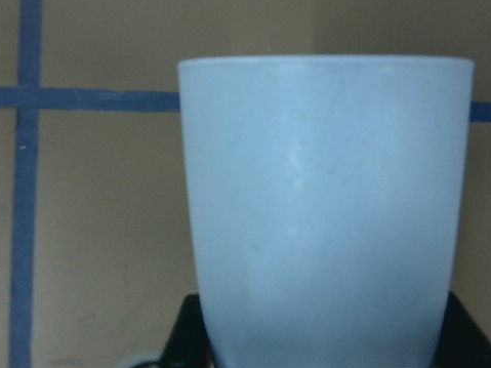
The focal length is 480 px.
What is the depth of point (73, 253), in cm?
21.4
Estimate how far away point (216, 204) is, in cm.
11.3
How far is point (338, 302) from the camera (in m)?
0.11
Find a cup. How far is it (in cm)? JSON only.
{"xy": [324, 161], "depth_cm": 9.8}
